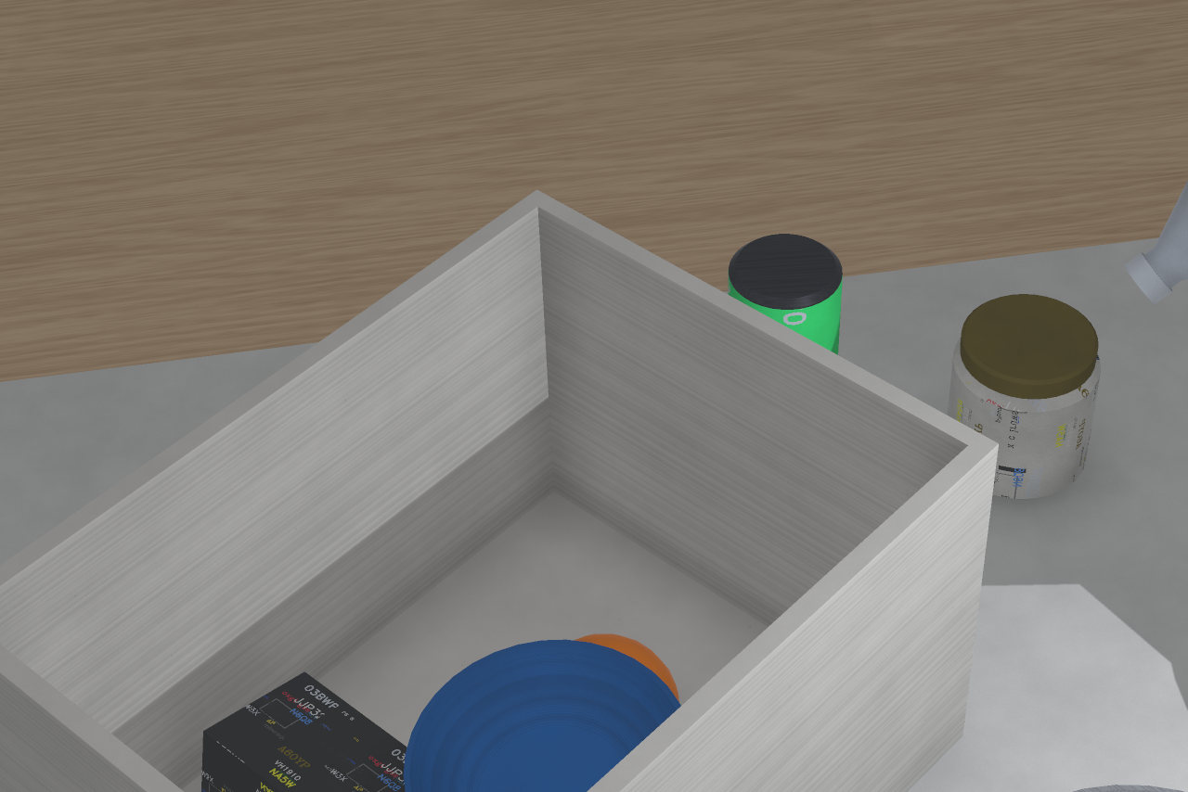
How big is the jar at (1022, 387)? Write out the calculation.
True size ≈ 11.9 cm
Opposite edges: (1007, 497), (1036, 295)
Size in the image = √((1036 − 1007)² + (497 − 295)²) = 204 px
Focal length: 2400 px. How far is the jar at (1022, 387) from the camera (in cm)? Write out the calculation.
Depth = focal length × true size ÷ size in the image = 2400 × 11.9 ÷ 204 = 140.0 cm
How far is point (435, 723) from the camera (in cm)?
118.2
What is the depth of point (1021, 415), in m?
1.364
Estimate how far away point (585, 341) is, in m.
1.319
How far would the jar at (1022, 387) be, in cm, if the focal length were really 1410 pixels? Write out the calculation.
Depth = focal length × true size ÷ size in the image = 1410 × 11.9 ÷ 204 = 82.2 cm
